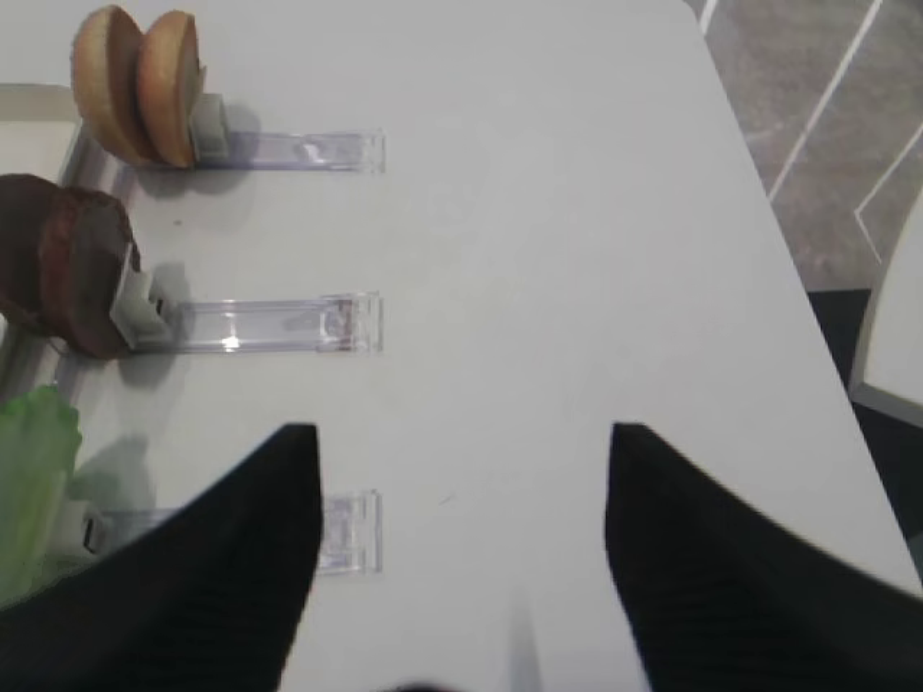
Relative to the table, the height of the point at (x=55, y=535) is 0.05 meters.
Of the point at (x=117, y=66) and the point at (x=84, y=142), the point at (x=84, y=142) is lower.
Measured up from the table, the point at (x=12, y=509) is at 0.08 meters.
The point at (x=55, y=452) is 0.06 meters above the table.
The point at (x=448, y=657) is 0.00 meters above the table.
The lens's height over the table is 0.36 meters.
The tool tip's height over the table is 0.24 meters.
